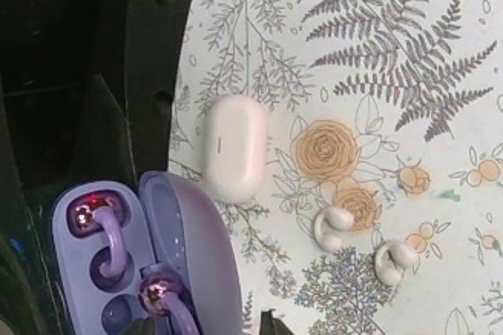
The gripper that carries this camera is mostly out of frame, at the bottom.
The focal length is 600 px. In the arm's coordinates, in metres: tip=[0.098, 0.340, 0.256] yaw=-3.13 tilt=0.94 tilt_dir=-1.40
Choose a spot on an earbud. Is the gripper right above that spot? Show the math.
Earbud: at (339, 218)
Going straight down, the gripper lands at: (216, 326)
Offset right in the image: about 0.031 m
Offset up in the image: about 0.051 m
Image right, in the arm's axes = (cos(yaw), sin(yaw)) = (cos(-3.13), sin(-3.13)) = (-1.000, -0.012)
Image up, in the arm's axes = (-sin(yaw), cos(yaw)) = (0.012, -1.000)
Move = offset right * image right + offset up * image up = 0.031 * (-1.000, -0.012) + 0.051 * (0.012, -1.000) = (-0.030, -0.051) m
New position = tip + move = (0.098, 0.340) + (-0.030, -0.051) = (0.068, 0.289) m
Distance to move = sqrt((-0.030)^2 + (-0.051)^2) = 0.059 m
Lined up (within 0.02 m)? 0.059 >= 0.02, so no
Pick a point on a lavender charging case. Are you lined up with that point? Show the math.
Lavender charging case: at (175, 231)
Going straight down, the gripper lands at: (216, 326)
Offset right in the image: about -0.010 m
Offset up in the image: about 0.025 m
Image right, in the arm's axes = (cos(yaw), sin(yaw)) = (cos(-3.13), sin(-3.13)) = (-1.000, -0.012)
Image up, in the arm's axes = (-sin(yaw), cos(yaw)) = (0.012, -1.000)
Move = offset right * image right + offset up * image up = -0.010 * (-1.000, -0.012) + 0.025 * (0.012, -1.000) = (0.010, -0.025) m
New position = tip + move = (0.098, 0.340) + (0.010, -0.025) = (0.108, 0.315) m
Distance to move = sqrt(0.010^2 + (-0.025)^2) = 0.027 m
Lined up (within 0.02 m)? 0.027 >= 0.02, so no
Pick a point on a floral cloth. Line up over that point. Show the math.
Floral cloth: at (473, 53)
Going straight down, the gripper lands at: (216, 326)
Offset right in the image: about 0.111 m
Offset up in the image: about 0.152 m
Image right, in the arm's axes = (cos(yaw), sin(yaw)) = (cos(-3.13), sin(-3.13)) = (-1.000, -0.012)
Image up, in the arm's axes = (-sin(yaw), cos(yaw)) = (0.012, -1.000)
Move = offset right * image right + offset up * image up = 0.111 * (-1.000, -0.012) + 0.152 * (0.012, -1.000) = (-0.109, -0.153) m
New position = tip + move = (0.098, 0.340) + (-0.109, -0.153) = (-0.011, 0.187) m
Distance to move = sqrt((-0.109)^2 + (-0.153)^2) = 0.188 m
Already lined up (within 0.02 m)? 0.188 >= 0.02, so no
